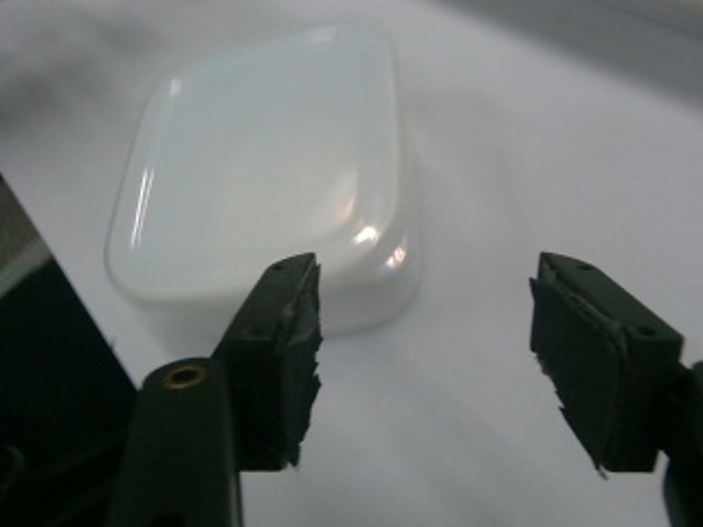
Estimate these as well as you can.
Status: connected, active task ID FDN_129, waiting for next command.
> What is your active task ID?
My active task ID is FDN_129.
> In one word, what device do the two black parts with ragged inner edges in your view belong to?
Gripper
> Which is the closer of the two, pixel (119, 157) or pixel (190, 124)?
Pixel (190, 124)
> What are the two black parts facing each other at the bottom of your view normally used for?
They are normally used to grasp and hold objects.
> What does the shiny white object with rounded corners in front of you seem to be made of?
It seems to be made of a smooth, glossy material such as plastic or ceramic.
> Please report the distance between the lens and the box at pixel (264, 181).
About 6.8 inches
